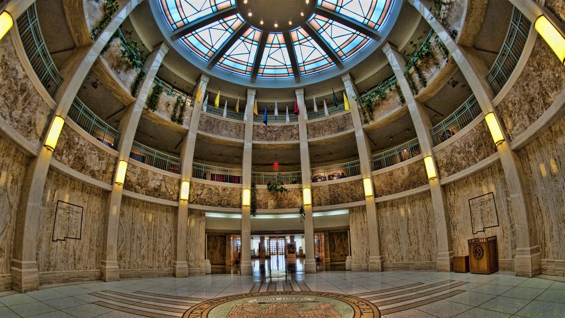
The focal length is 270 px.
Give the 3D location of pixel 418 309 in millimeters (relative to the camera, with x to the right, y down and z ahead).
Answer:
(2455, 2718, 4879)

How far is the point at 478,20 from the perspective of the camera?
9445mm

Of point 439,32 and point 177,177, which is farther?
point 177,177

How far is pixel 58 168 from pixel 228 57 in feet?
35.3

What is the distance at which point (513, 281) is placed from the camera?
698 centimetres

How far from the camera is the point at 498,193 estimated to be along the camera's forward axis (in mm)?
9477

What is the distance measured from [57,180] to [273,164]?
41.4 ft

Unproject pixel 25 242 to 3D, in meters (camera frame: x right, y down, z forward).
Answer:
(-7.27, 2.36, 7.64)

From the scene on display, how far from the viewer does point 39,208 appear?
819cm

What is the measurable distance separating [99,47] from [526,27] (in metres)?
14.2

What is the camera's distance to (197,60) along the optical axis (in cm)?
1603

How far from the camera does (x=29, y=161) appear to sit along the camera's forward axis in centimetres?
816

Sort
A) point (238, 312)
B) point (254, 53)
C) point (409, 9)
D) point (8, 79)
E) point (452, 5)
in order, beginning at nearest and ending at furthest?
point (238, 312) → point (8, 79) → point (452, 5) → point (409, 9) → point (254, 53)

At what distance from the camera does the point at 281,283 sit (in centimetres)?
913

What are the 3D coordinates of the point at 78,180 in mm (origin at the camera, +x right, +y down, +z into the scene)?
(-7679, 823, 10156)

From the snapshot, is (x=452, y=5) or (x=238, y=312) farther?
(x=452, y=5)

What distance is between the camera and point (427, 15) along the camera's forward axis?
11602mm

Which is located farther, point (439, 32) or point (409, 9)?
point (409, 9)

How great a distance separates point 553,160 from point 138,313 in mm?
10672

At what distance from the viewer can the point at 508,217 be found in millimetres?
9141

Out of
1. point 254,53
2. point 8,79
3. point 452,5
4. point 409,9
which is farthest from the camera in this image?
point 254,53

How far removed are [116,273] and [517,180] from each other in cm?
1464

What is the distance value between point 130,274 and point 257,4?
45.9ft
